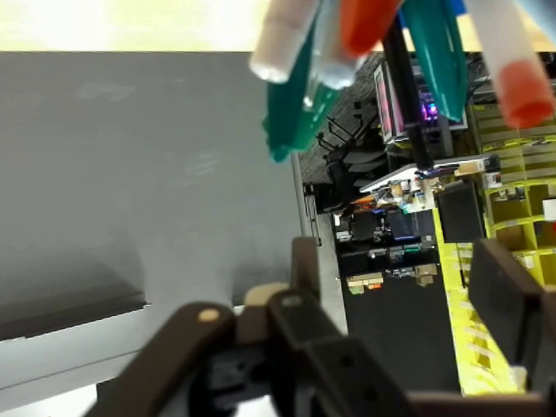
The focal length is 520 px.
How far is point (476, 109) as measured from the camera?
11.947ft

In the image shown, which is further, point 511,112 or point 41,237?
point 41,237

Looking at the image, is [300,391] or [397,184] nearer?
[300,391]

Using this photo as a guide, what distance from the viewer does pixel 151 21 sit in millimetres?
353

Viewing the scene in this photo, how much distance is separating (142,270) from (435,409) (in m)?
1.249

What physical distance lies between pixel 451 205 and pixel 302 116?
12.454ft

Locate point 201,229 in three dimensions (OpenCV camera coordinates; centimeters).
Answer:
(-20.6, 5.8, 143.3)

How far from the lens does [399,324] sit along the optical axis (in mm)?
4789

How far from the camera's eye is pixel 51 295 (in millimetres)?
1105

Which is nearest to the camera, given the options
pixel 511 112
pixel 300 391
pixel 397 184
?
pixel 511 112

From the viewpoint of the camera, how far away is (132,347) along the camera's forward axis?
1.282 metres

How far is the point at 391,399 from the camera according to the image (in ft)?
0.275

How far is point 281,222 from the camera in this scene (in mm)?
1759

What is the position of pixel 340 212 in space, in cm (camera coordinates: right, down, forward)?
(62.2, 4.2, 520.4)

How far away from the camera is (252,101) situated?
1.663 metres

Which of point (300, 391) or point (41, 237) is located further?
point (41, 237)

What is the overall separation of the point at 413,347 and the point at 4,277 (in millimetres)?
4262

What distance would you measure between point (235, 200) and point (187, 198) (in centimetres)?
19.5

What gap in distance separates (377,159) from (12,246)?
4023 mm

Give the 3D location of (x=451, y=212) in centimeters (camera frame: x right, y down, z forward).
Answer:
(125.0, 3.0, 373.3)

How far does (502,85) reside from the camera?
0.265 ft

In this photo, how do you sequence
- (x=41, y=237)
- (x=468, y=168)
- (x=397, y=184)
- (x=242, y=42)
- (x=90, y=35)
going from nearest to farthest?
(x=90, y=35), (x=242, y=42), (x=41, y=237), (x=468, y=168), (x=397, y=184)

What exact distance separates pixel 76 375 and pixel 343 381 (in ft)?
4.022
